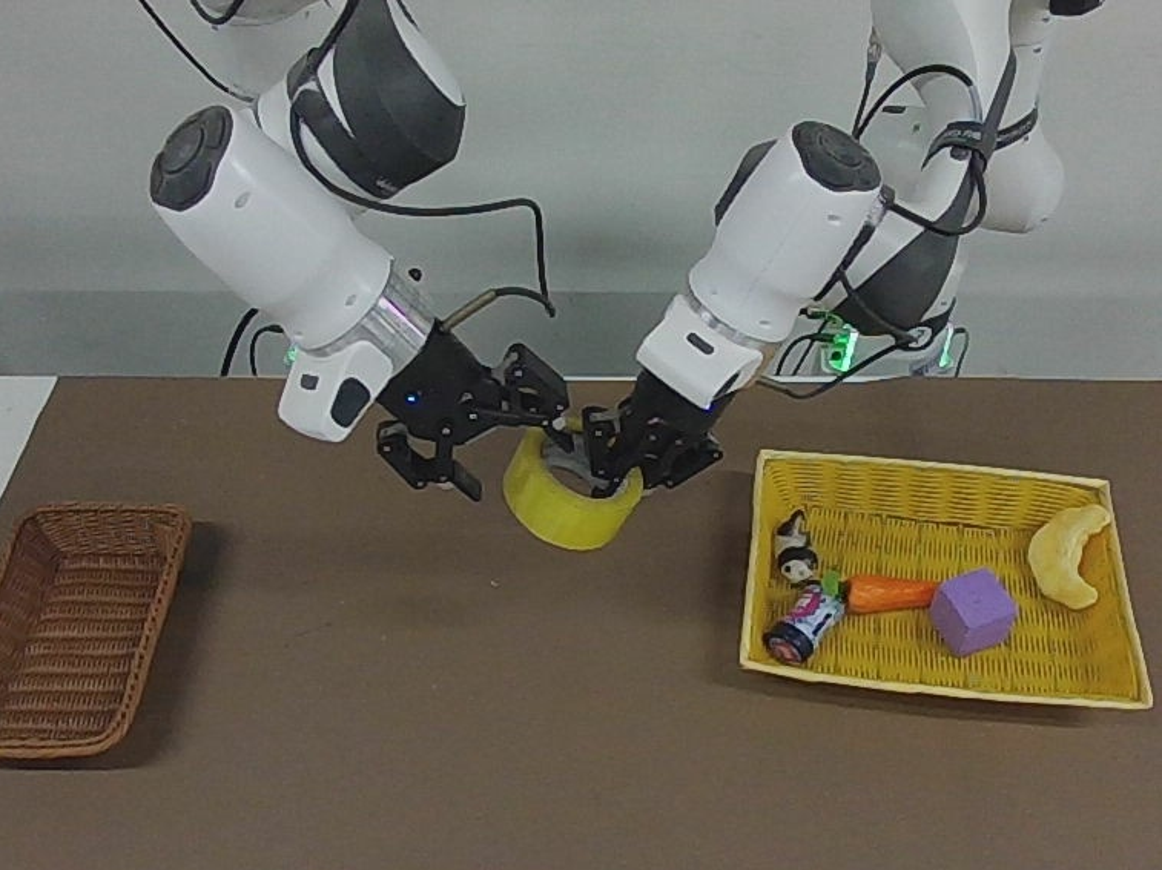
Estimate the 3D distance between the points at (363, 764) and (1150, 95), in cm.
167.3
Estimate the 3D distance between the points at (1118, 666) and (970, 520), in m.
0.23
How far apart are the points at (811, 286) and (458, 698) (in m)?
0.55
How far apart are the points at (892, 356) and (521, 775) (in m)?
0.83
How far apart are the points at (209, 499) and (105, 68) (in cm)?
90.2
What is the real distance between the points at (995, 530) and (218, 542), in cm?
89.4
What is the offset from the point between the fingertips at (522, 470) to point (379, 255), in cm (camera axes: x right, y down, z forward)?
-7.3, -11.7, -19.3
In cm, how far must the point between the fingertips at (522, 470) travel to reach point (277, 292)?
26.5
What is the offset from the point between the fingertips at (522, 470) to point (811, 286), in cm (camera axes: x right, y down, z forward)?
21.1, -11.6, -12.8
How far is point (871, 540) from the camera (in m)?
1.08
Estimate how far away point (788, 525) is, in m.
1.07
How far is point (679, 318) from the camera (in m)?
0.68
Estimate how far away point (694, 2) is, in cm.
147.0
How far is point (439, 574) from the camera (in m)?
1.06
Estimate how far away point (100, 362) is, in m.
2.04
